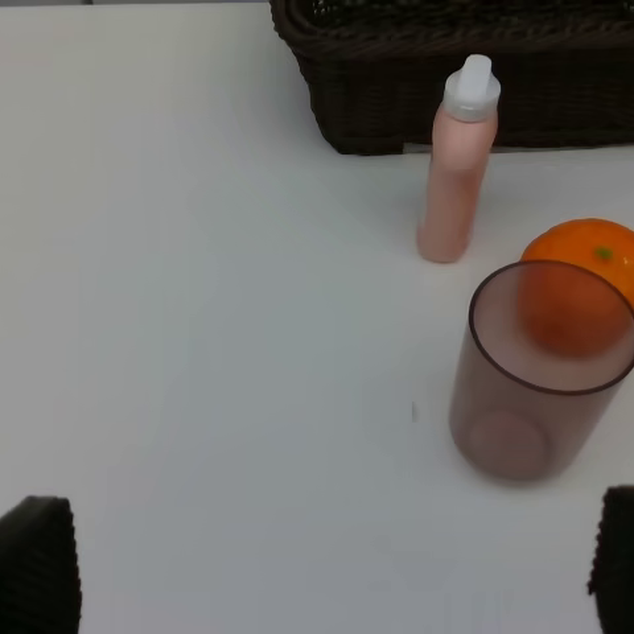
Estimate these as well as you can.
If the image were displayed upside down on a monitor, which of the pink bottle @ (x=466, y=118) or the mauve cup would a viewer see further up the screen? The mauve cup.
Counting pixel columns from the left edge, does the mauve cup come before the middle column? No.
Which edge of the photo, right or left, is the mauve cup nearer to? Right.
With pixel columns counted from the left edge, is the dark brown basket @ (x=595, y=73)'s column minus the centre column positive or negative? Positive.
